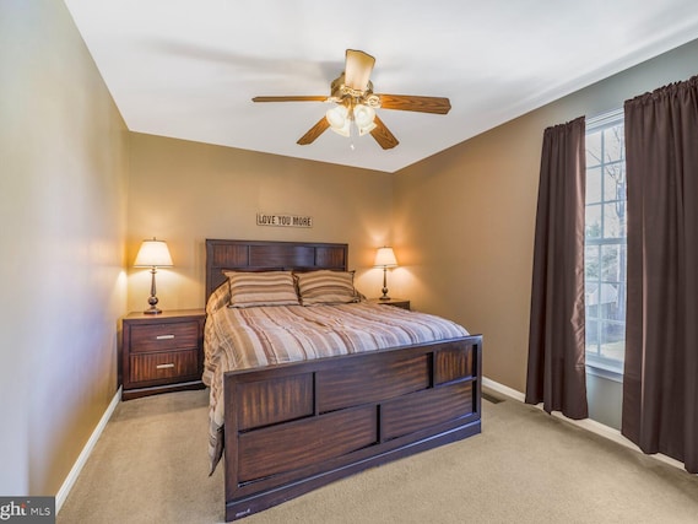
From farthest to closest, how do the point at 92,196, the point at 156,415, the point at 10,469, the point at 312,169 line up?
the point at 312,169
the point at 156,415
the point at 92,196
the point at 10,469

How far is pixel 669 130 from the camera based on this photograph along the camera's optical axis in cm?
190

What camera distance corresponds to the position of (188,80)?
251cm

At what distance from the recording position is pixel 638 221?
2.06 m

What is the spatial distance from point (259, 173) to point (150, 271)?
1.63m

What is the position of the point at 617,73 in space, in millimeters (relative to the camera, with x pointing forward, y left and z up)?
(2221, -1879, 1318)

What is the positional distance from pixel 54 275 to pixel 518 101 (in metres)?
3.36

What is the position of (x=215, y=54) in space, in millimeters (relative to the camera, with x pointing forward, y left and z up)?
(2194, 864, 1351)

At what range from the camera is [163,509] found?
1.69 m

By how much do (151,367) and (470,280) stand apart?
10.7ft

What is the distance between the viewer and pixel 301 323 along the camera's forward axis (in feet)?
8.15

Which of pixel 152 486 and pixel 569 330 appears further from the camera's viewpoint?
pixel 569 330

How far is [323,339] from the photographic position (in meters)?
1.99

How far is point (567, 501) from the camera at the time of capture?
166 cm

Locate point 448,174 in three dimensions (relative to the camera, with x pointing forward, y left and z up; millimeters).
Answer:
(3818, -1174, 1020)

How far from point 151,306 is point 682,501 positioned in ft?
13.6

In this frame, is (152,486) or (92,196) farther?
(92,196)

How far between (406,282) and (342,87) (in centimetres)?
298

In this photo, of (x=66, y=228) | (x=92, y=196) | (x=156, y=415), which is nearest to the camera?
(x=66, y=228)

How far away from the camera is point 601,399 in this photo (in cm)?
231

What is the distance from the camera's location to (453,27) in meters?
1.88

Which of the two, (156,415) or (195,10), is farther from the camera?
(156,415)

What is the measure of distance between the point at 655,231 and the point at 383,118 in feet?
7.40
